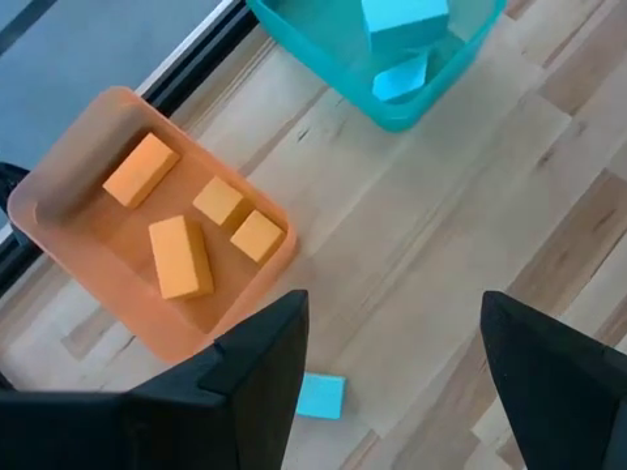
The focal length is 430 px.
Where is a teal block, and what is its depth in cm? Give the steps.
Location: (321, 396)
Endpoints: (318, 417), (324, 373)
Size in the image = √((324 - 318)² + (417 - 373)²) = 44 px
Actual size ≈ 3.1 cm
Distance from the camera = focal length × actual size / size in the image = 430 × 3.1 / 44 = 30.3 cm
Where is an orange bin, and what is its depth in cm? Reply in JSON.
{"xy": [99, 170], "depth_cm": 35.0}
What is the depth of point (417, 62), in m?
0.327
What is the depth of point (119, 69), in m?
1.345
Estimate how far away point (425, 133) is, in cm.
35.4
